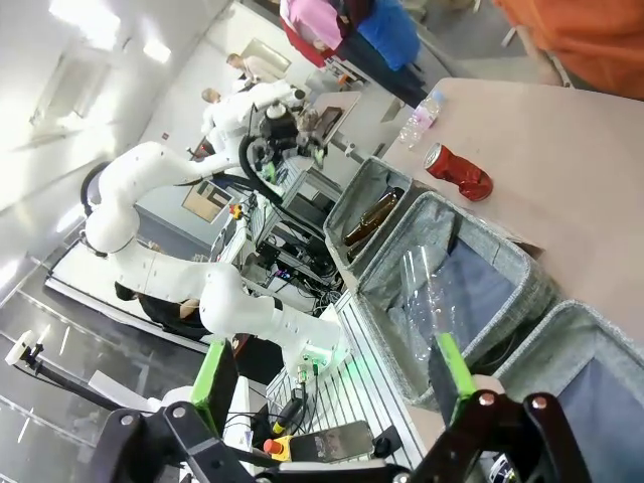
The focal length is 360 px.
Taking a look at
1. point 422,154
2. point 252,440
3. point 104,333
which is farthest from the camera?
point 104,333

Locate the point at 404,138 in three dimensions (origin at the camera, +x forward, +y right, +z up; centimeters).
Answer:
(90.8, 21.0, 28.8)

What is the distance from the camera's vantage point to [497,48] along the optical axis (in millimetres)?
2408

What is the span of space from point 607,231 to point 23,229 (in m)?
3.812

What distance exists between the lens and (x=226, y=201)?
301.7 centimetres

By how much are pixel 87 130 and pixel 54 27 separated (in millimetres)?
1531

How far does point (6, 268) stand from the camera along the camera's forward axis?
8.000 ft

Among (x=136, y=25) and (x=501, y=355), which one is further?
(x=136, y=25)

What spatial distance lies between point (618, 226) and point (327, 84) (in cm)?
376.6

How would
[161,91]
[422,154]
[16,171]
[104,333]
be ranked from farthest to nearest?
[161,91]
[104,333]
[16,171]
[422,154]

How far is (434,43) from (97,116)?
3092 mm

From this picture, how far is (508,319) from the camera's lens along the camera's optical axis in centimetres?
35.2

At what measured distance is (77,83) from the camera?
7.383 feet

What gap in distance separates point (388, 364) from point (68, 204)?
4154 mm

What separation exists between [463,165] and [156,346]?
353.0 centimetres

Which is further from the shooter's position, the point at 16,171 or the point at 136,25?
the point at 136,25

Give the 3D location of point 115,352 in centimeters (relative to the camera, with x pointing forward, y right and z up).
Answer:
(299.0, -197.8, -98.4)

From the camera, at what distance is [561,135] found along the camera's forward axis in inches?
19.25

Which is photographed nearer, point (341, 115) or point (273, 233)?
point (341, 115)

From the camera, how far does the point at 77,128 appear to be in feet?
8.884

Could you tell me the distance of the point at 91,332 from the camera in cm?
294.2

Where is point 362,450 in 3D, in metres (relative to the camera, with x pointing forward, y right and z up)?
(0.619, 0.074, -0.381)

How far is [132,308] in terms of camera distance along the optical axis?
3286 millimetres
